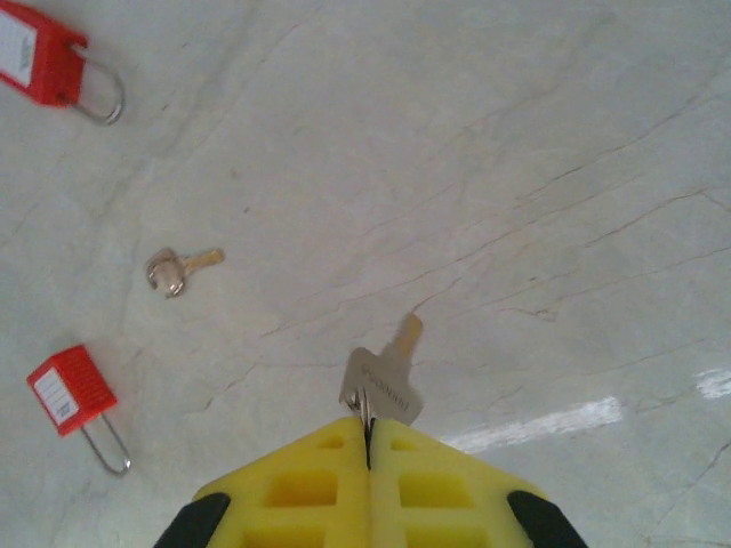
**Question:** What distance separates the pale marbled table located at (570, 171) from the camera? Roughly is fine.
**Answer:** 160 mm

**Question:** What is the range offset of pixel (187, 260) behind pixel (457, 32)? Roughly is fine.
**Answer:** 71 mm

**Question:** Say whether pixel (344, 313) sits closer to the lens than pixel (94, 220) does. (Y/N)
**Answer:** Y

**Question:** Say the depth of the small pale metal key located at (383, 375). Roughly is fine.
**Answer:** 208 mm

**Question:** Compute the depth of pixel (344, 30) in camera coordinates. Roughly is fine.
**Answer:** 179 mm

